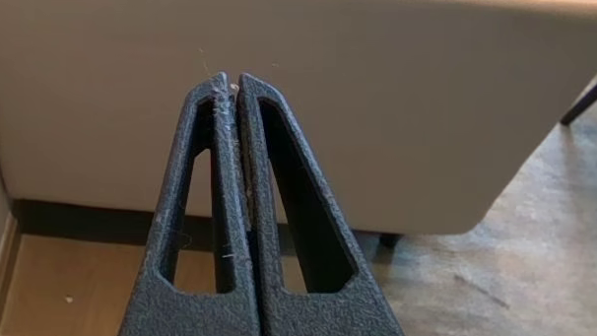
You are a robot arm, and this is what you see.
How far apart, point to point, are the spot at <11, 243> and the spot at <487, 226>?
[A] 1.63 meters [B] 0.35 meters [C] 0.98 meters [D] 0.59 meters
C
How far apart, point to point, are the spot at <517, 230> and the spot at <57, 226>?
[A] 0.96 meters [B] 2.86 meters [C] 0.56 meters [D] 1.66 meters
A
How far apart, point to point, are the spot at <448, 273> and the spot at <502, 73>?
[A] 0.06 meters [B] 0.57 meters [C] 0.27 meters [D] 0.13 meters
B
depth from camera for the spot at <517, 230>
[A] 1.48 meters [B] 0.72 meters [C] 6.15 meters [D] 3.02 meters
A
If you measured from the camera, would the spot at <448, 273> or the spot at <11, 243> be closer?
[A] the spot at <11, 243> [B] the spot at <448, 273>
A
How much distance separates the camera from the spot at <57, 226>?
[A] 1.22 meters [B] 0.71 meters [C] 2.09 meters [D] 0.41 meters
A
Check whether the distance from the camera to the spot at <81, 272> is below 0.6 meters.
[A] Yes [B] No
B
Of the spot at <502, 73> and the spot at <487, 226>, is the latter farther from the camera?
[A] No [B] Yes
B
